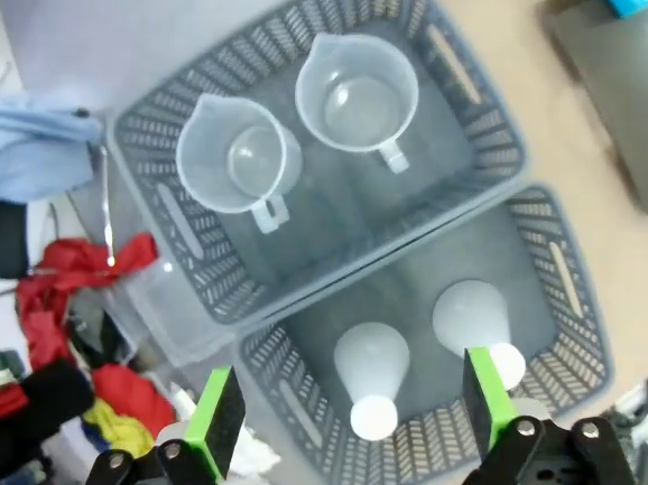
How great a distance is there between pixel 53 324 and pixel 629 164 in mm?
1619

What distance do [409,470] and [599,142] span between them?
0.421 metres

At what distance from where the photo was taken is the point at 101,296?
132.9 centimetres

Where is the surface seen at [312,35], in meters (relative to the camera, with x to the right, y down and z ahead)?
(-0.011, -0.209, 0.376)

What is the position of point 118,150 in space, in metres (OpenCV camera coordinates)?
(-0.184, -0.084, 0.328)

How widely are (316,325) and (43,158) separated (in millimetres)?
1105

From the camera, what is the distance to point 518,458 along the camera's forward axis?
0.249 ft

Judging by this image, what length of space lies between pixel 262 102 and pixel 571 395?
0.443m

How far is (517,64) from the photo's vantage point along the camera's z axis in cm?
39.3

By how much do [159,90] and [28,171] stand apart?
102.1 centimetres

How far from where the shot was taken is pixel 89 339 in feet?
4.337

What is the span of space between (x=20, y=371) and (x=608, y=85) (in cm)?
130.8

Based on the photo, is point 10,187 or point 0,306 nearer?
point 10,187

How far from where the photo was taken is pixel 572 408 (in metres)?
0.311

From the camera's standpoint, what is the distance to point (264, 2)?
1.277 m

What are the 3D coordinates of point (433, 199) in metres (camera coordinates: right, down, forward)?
(0.113, -0.044, 0.411)

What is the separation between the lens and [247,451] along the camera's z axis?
144.8 centimetres

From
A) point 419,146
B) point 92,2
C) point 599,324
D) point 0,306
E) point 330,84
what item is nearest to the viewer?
point 599,324

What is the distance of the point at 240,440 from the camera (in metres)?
1.452

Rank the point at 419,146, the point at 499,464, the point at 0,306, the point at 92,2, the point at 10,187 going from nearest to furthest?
the point at 499,464 < the point at 419,146 < the point at 10,187 < the point at 92,2 < the point at 0,306

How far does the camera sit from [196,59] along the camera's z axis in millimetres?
309

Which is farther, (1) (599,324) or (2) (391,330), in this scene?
(2) (391,330)

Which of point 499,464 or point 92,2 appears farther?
point 92,2
